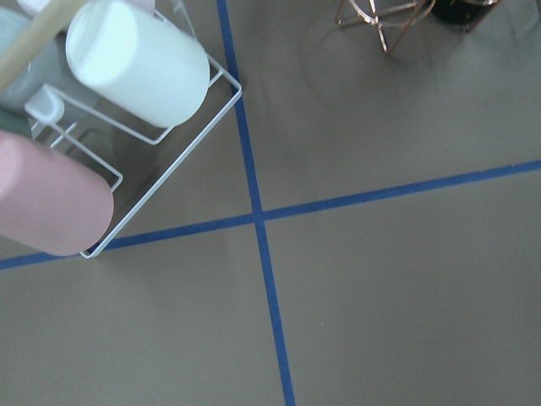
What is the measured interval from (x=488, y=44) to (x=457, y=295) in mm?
262

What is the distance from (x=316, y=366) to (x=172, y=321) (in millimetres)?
149

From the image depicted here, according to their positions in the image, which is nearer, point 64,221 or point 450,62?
point 64,221

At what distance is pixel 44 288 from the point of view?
39.1 centimetres

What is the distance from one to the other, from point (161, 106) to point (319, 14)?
219 millimetres

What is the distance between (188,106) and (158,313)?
8.26 inches

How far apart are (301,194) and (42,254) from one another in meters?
0.266

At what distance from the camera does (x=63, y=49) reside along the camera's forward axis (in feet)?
0.846

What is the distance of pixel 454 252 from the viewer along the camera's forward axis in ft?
1.300

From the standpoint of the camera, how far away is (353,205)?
1.308 feet

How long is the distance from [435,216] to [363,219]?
74 millimetres

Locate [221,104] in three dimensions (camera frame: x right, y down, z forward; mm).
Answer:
(-51, -103, 403)

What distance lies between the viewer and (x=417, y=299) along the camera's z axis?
1.290 ft

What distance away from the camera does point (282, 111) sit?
40.4 cm

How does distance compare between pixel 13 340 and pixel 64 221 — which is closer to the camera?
pixel 64 221

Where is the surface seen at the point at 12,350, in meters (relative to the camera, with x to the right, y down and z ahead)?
(-0.256, 0.144, 0.387)

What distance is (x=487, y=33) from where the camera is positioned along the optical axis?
1.345 feet

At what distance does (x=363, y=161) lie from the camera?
0.401m

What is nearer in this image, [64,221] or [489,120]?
[64,221]

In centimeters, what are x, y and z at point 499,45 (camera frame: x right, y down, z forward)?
(23.9, -16.7, 40.9)

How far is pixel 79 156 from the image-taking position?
39.9 cm
